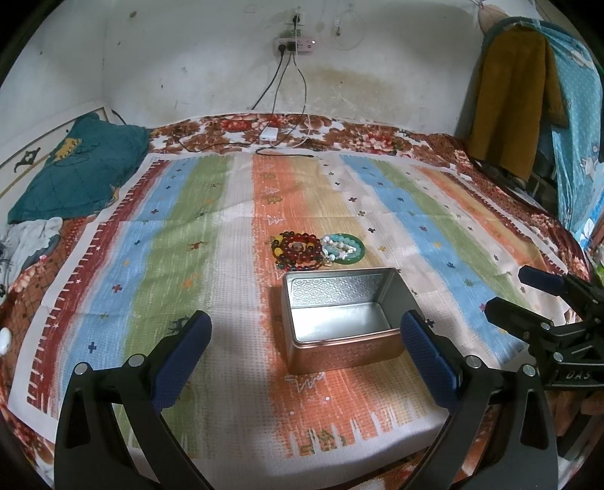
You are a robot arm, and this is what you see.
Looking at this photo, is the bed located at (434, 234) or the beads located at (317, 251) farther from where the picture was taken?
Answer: the bed
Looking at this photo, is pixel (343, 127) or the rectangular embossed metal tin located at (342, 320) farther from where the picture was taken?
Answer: pixel (343, 127)
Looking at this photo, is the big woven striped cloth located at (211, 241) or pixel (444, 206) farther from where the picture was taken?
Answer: pixel (444, 206)
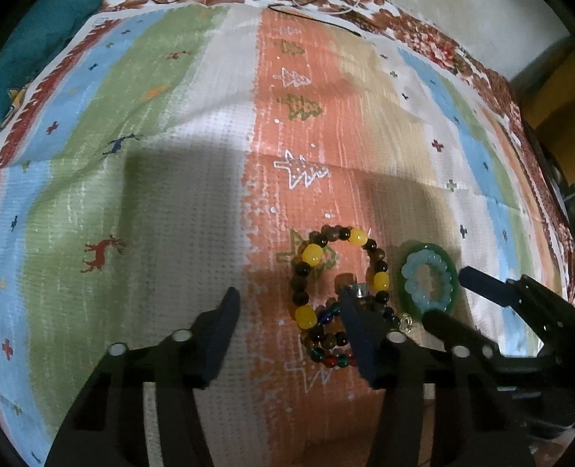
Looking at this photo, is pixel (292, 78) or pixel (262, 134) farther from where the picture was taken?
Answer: pixel (292, 78)
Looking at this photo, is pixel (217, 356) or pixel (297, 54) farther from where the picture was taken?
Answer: pixel (297, 54)
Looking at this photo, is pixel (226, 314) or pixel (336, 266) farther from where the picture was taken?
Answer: pixel (336, 266)
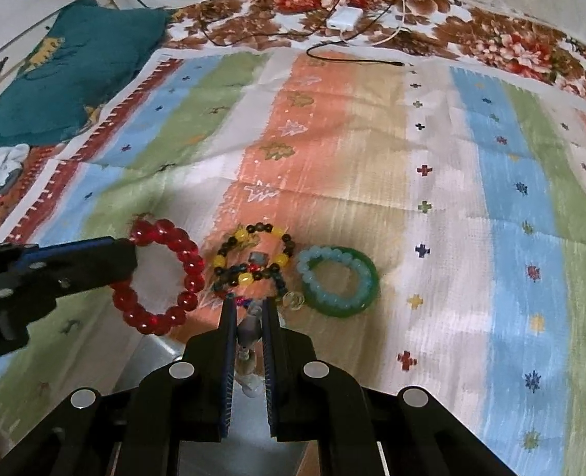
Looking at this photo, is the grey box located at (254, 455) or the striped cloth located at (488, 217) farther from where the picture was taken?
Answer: the striped cloth
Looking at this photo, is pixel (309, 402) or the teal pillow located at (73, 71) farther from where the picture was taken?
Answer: the teal pillow located at (73, 71)
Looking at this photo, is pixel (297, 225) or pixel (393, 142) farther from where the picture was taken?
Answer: pixel (393, 142)
